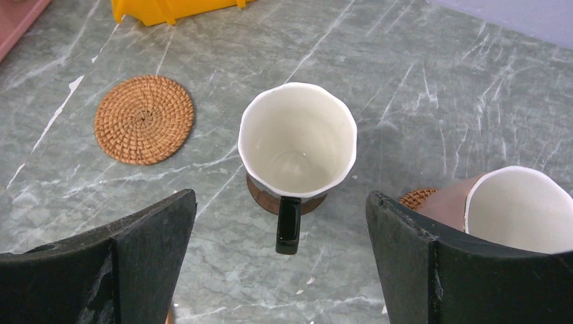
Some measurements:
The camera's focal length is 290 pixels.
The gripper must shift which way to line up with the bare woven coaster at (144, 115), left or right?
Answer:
The lateral correction needed for the bare woven coaster at (144, 115) is to the left.
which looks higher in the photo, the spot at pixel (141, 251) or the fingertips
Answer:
In the photo, the fingertips appear higher than the spot at pixel (141, 251).
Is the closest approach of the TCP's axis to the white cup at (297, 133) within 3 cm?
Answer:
No
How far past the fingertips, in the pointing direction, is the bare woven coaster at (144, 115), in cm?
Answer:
The forward offset of the bare woven coaster at (144, 115) from the gripper's fingertips along the gripper's axis is 16.4 cm.
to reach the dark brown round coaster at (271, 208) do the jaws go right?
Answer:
No
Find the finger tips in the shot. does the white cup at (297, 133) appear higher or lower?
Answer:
The white cup at (297, 133) is higher in the shot.
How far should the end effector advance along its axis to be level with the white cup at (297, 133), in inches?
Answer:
The remaining forward travel before the fingers are even with the white cup at (297, 133) is 4.6 in.
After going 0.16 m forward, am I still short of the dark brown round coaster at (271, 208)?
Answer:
No
